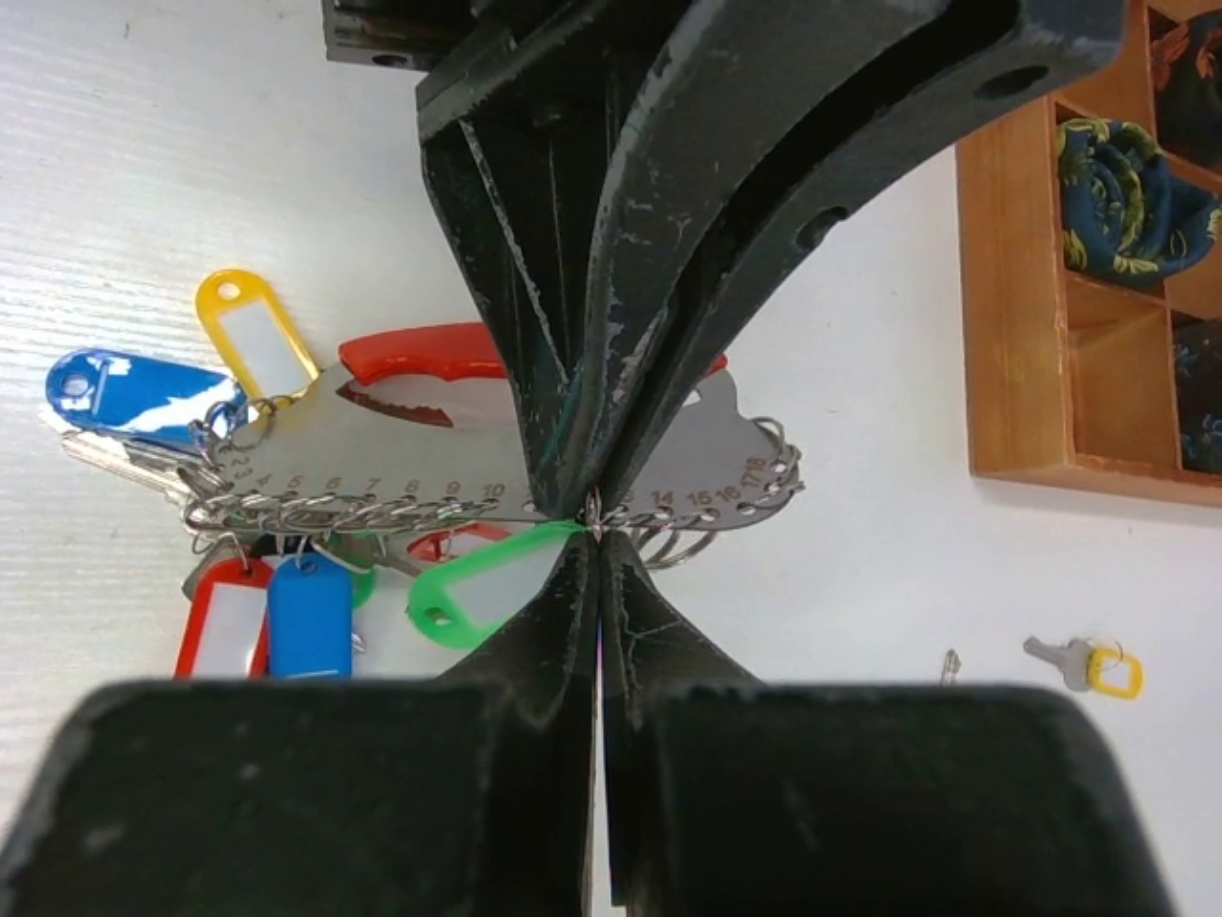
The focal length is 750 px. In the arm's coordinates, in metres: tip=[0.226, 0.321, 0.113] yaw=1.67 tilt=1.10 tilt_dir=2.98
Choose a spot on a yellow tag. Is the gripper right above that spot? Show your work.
Yellow tag: at (249, 325)
Where the gripper would land: (454, 554)
Gap right in the picture ≈ -0.065 m
Gap up in the picture ≈ 0.066 m
Picture right, in the arm's axes = (cos(yaw), sin(yaw)) = (cos(1.67), sin(1.67)) = (-0.099, 0.995)
Picture up, in the arm's axes = (-sin(yaw), cos(yaw)) = (-0.995, -0.099)
Move = gap right × picture right + gap up × picture up = -0.065 × (-0.099, 0.995) + 0.066 × (-0.995, -0.099) = (-0.059, -0.071) m
New position = tip + move = (0.226, 0.321) + (-0.059, -0.071) = (0.167, 0.250) m
Length of the move = √((-0.059)² + (-0.071)²) = 0.092 m
Lined up (within 0.02 m)? 0.092 ≥ 0.02, so no
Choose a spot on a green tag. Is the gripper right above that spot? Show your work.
Green tag: at (443, 600)
Where the gripper would land: (454, 554)
Gap right in the picture ≈ -0.026 m
Gap up in the picture ≈ -0.011 m
Picture right, in the arm's axes = (cos(yaw), sin(yaw)) = (cos(1.67), sin(1.67)) = (-0.099, 0.995)
Picture up, in the arm's axes = (-sin(yaw), cos(yaw)) = (-0.995, -0.099)
Move = gap right × picture right + gap up × picture up = -0.026 × (-0.099, 0.995) + (-0.011) × (-0.995, -0.099) = (0.014, -0.025) m
New position = tip + move = (0.226, 0.321) + (0.014, -0.025) = (0.240, 0.296) m
Length of the move = √(0.014² + (-0.025)²) = 0.029 m
Lined up (within 0.02 m)? 0.029 ≥ 0.02, so no
